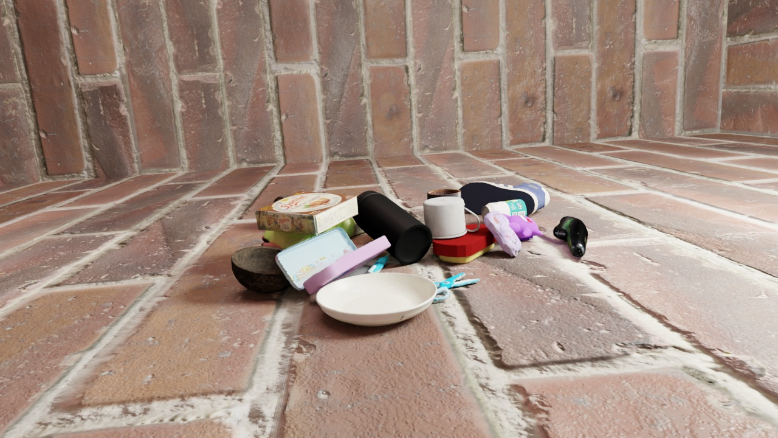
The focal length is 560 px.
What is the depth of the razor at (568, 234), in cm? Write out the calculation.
Opposite edges: (557, 224), (584, 253)
Physical size across the view ≈ 7.9 cm
Apparent size = √((584 - 557)² + (253 - 224)²) = 40 px
Depth = focal length · physical size / apparent size = 560 · 7.9 / 40 = 110.6 cm
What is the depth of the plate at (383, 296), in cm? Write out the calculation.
Opposite edges: (315, 299), (433, 299)
Physical size across the view ≈ 17.9 cm
Apparent size = 433 - 315 = 118 px
Depth = focal length · physical size / apparent size = 560 · 17.9 / 118 = 84.9 cm
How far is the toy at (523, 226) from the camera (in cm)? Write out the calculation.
Opposite edges: (504, 214), (542, 235)
Physical size across the view ≈ 9.3 cm
Apparent size = √((542 - 504)² + (235 - 214)²) = 43 px
Depth = focal length · physical size / apparent size = 560 · 9.3 / 43 = 121.1 cm
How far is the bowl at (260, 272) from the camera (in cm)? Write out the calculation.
Opposite edges: (232, 272), (283, 272)
Physical size across the view ≈ 8.8 cm
Apparent size = 283 - 232 = 51 px
Depth = focal length · physical size / apparent size = 560 · 8.8 / 51 = 96.6 cm
